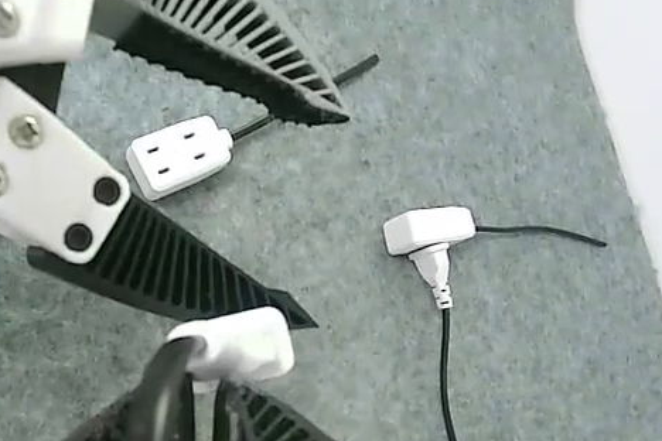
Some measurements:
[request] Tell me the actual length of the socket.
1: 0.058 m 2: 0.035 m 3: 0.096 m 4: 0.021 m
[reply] 1
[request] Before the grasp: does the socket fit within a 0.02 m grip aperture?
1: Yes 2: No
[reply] 2
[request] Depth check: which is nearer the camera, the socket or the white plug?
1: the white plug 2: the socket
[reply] 1
